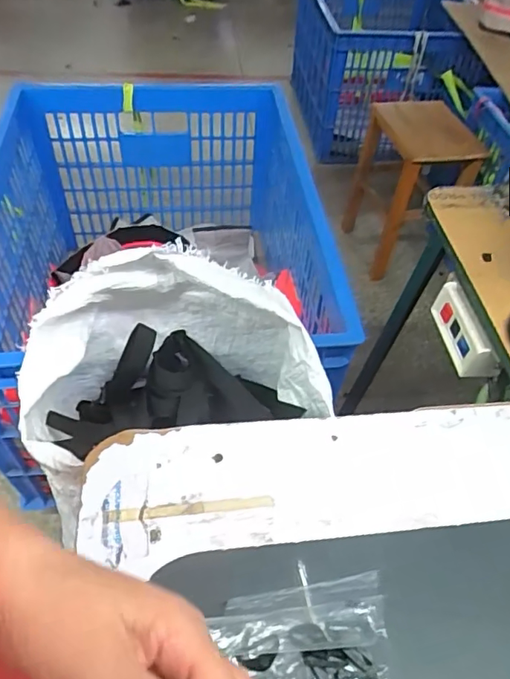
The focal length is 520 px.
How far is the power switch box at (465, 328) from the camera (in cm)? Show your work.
Endpoints: (443, 284), (490, 378)
True size ≈ 12.3 cm
Size in pixels = √((490 - 443)² + (378 - 284)²) = 105 px
Depth = focal length × true size / size in pixels = 520 × 12.3 / 105 = 60.9 cm
